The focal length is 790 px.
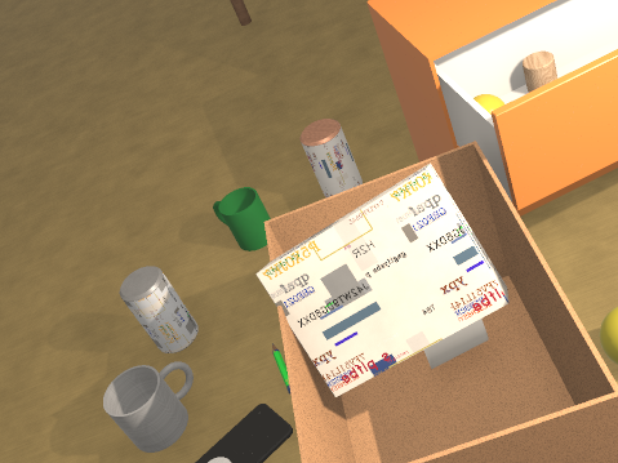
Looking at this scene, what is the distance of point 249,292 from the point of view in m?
1.193

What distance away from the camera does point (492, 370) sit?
36.56 inches

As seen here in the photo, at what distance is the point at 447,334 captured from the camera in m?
0.782

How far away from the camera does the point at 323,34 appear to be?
1.744 meters

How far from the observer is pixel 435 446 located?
0.880m

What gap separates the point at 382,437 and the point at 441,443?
0.071 meters

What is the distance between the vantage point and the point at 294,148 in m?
1.443

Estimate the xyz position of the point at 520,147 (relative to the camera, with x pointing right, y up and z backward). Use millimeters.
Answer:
(227, 90, -852)

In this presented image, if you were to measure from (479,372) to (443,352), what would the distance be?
5.2cm

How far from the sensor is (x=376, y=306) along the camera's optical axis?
0.792m

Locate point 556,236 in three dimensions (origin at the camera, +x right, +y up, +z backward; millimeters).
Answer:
(330, -7, -1055)

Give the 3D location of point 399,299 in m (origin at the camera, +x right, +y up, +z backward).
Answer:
(0.090, -0.068, -0.786)

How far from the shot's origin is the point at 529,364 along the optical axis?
917mm

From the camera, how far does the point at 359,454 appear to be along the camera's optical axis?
0.908m
